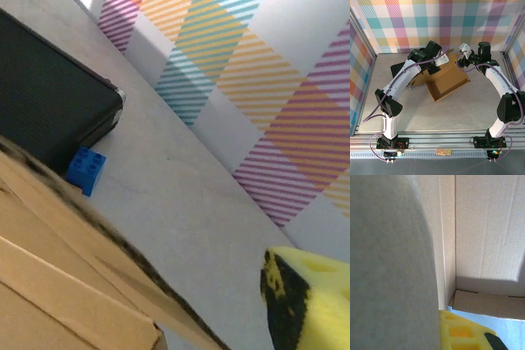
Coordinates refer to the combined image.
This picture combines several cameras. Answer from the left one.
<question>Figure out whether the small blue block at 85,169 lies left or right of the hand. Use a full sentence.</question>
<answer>With respect to the fingers, the small blue block at 85,169 is located on the left.</answer>
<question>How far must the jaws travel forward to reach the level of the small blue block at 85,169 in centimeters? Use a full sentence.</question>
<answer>Depth-wise, along the approach, the small blue block at 85,169 lies in front of the fingers by 27.7cm.</answer>
